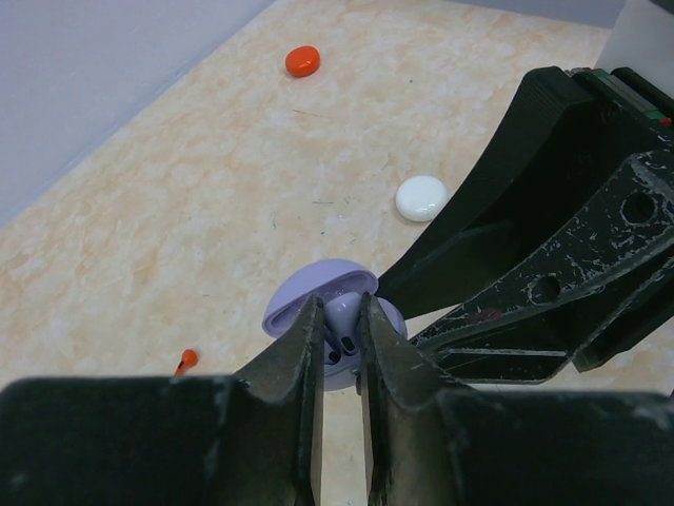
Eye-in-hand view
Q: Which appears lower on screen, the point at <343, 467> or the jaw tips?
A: the point at <343, 467>
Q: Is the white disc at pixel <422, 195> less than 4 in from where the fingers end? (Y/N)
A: N
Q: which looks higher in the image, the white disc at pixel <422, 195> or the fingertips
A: the white disc at pixel <422, 195>
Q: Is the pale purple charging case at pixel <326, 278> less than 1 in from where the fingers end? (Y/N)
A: Y
